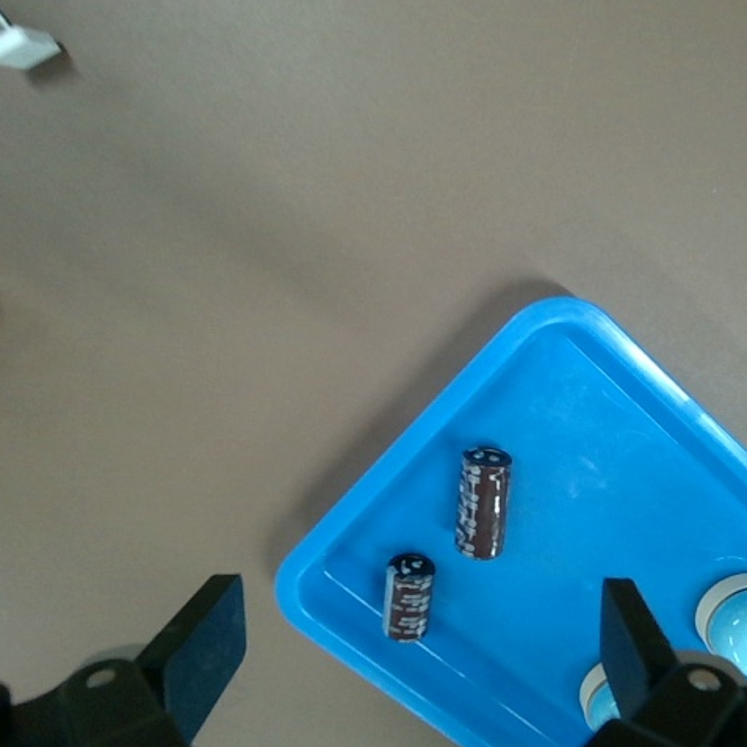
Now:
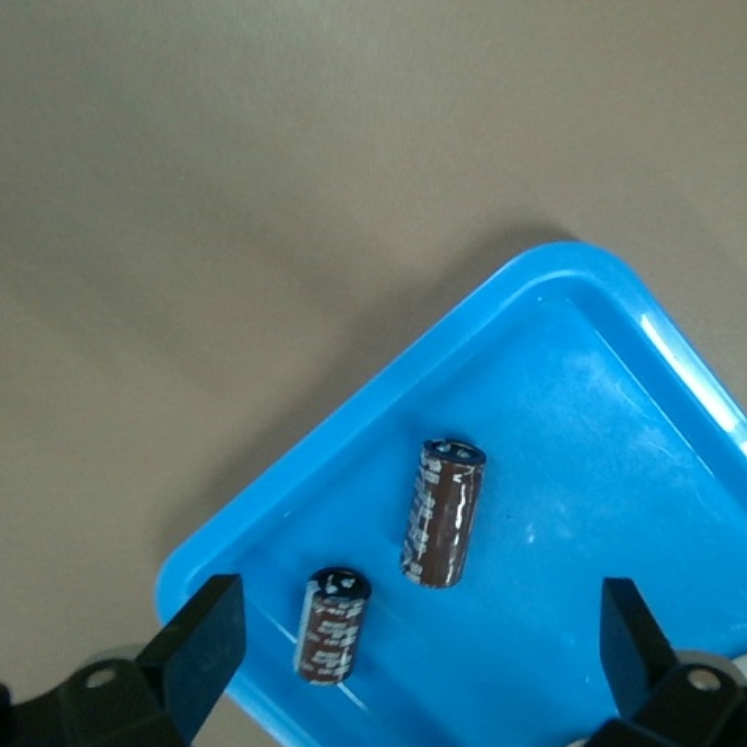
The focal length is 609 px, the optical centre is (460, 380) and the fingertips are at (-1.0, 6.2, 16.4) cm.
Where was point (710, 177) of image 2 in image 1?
[657, 230]
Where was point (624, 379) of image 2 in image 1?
[608, 386]
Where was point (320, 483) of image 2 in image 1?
[388, 492]
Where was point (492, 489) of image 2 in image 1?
[518, 480]
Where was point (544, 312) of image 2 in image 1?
[543, 346]
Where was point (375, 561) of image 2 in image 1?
[435, 545]
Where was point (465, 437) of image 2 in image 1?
[493, 444]
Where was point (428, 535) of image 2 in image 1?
[475, 522]
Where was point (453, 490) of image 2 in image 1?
[490, 487]
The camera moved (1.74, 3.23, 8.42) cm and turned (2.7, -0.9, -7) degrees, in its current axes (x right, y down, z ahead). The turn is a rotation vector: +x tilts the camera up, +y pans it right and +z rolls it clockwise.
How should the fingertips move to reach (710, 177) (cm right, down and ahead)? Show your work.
Same point in image 1: (657, 230)
Lens distortion: small
Without the rotation = (657, 230) rotated by (-2.7, 0.9, 7) degrees = (681, 285)
Disparity in y = 285 - 177 = 108 px
Pixels from centre = 285 - 380 = -95 px
Depth = (focal length · move down - pixels from centre · move ahead) / disparity = (609 · 3.23 - (-95) · 8.42) / 108 = (1967.07 - (-799.9)) / 108 = 2766.97 / 108 = 25.6 cm
Right of the camera = (x - centre x) · depth / focal length = (710 - 460) · 25.6 / 609 = 10.5 cm
Down from the camera = (y - centre y) · depth / focal length = (177 - 380) · 25.6 / 609 = -8.5 cm
From the fingertips = (right, down, depth) - fingertips = (10.5, -8.5, 25.6) - (-1.0, 6.2, 16.4) = (11.5, -14.7, 9.2) cm
Would the fingertips close on that exact spot? no
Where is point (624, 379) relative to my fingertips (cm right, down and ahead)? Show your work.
Same point in image 1: (608, 386)
Lens distortion: small
Without the rotation = (608, 386) rotated by (-2.7, 0.9, 7) degrees = (615, 433)
Disparity in y = 433 - 379 = 54 px
Pixels from centre = 433 - 380 = 53 px
Depth = (focal length · move down - pixels from centre · move ahead) / disparity = (609 · 3.23 - 53 · 8.42) / 54 = (1967.07 - 446.26) / 54 = 1520.81 / 54 = 28.2 cm
Right of the camera = (x - centre x) · depth / focal length = (624 - 460) · 28.2 / 609 = 7.6 cm
Down from the camera = (y - centre y) · depth / focal length = (379 - 380) · 28.2 / 609 = 0.0 cm
From the fingertips = (right, down, depth) - fingertips = (7.6, 0.0, 28.2) - (-1.0, 6.2, 16.4) = (8.6, -6.2, 11.8) cm
Would the fingertips close on that exact spot? no
